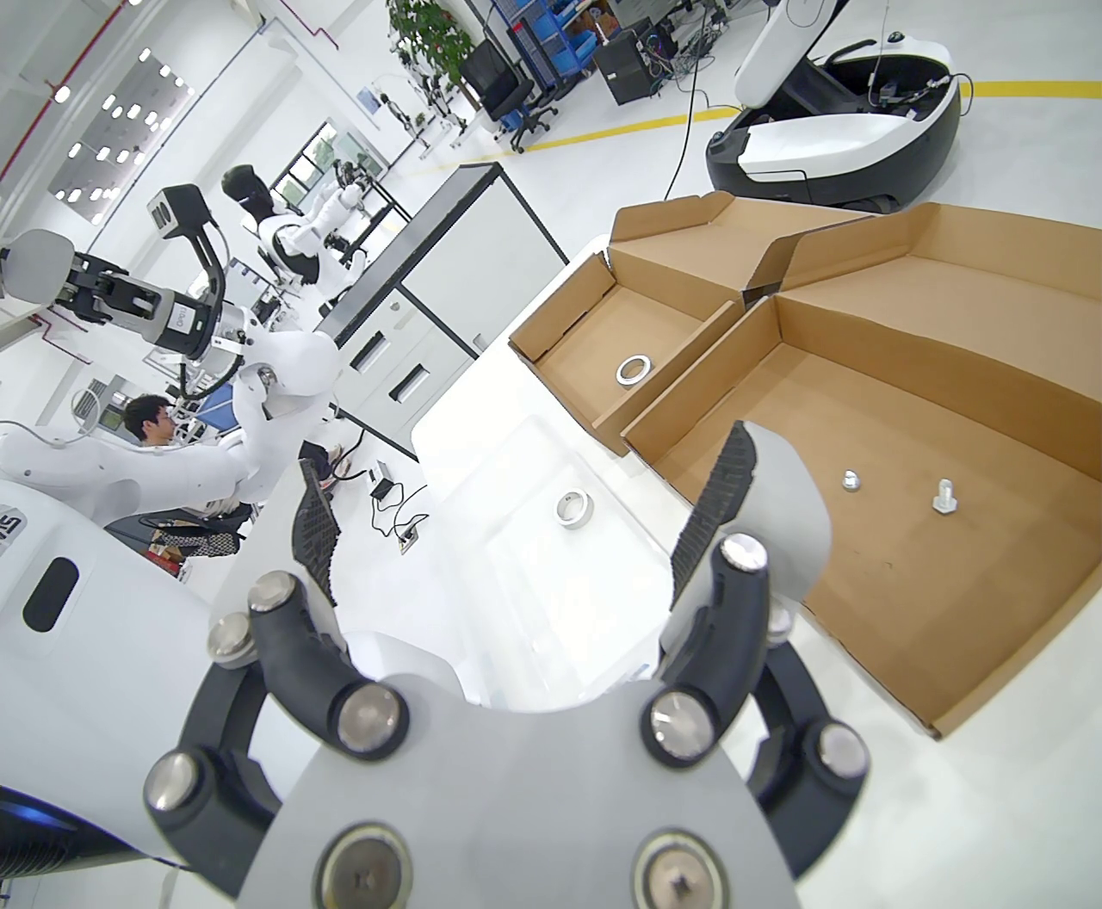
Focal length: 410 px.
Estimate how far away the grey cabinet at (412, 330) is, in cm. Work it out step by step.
True size ≈ 69.3 cm
Opposite edges: (346, 415), (521, 195)
Size in pixels = √((521 - 346)² + (415 - 195)²) = 281 px
Depth = focal length · true size / size in pixels = 410 · 69.3 / 281 = 101.1 cm
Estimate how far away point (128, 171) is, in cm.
465.1
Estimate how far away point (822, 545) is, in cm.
7.5
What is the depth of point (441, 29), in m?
3.668
